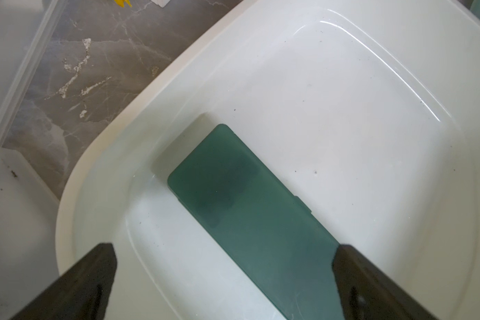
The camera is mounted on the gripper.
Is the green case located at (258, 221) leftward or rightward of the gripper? right
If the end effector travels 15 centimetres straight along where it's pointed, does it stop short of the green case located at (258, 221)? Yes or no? No.
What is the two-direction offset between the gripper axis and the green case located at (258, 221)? 3.1 centimetres to the right; 6.2 centimetres down.
